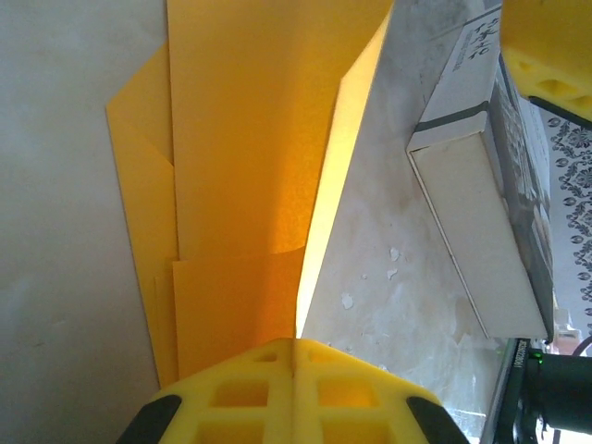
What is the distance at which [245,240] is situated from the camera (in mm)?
88

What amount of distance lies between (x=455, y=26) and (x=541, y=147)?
14.5 centimetres

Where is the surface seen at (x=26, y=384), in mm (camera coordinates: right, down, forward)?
(-46, 28, 63)

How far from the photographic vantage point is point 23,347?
63mm

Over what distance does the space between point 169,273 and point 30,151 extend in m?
0.037

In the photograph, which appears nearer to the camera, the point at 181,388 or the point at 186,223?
the point at 181,388

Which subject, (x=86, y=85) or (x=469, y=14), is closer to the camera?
(x=86, y=85)

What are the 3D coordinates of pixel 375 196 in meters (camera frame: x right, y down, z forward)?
(0.039, -0.013, 0.168)

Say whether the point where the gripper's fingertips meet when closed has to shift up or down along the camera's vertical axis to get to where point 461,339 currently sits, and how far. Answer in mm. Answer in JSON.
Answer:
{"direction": "down", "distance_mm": 38}

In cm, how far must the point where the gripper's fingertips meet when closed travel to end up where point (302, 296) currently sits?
1.6

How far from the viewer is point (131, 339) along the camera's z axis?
77 millimetres

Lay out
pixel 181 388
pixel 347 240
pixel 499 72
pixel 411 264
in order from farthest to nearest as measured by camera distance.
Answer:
pixel 499 72
pixel 411 264
pixel 347 240
pixel 181 388

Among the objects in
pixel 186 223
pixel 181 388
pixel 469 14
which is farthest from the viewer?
pixel 469 14

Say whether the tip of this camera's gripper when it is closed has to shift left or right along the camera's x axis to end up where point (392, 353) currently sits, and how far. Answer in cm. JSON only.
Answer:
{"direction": "right", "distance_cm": 4.5}

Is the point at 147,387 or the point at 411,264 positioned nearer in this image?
the point at 147,387

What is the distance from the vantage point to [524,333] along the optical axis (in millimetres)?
250

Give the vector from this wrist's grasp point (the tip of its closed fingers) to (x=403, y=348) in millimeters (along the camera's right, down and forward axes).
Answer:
(52, 23, 75)

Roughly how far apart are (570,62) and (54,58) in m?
0.134

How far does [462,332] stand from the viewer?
0.759 feet

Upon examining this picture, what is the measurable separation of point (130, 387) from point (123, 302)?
18mm

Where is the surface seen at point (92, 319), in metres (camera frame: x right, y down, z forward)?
(-0.039, 0.019, 0.072)

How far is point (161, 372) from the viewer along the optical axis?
0.264 feet

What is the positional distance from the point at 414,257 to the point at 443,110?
0.093 m

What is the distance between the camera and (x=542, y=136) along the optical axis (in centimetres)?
39.4

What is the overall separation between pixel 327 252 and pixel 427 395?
74mm

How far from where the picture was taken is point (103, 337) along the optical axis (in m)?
0.073

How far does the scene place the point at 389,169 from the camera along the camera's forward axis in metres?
0.183
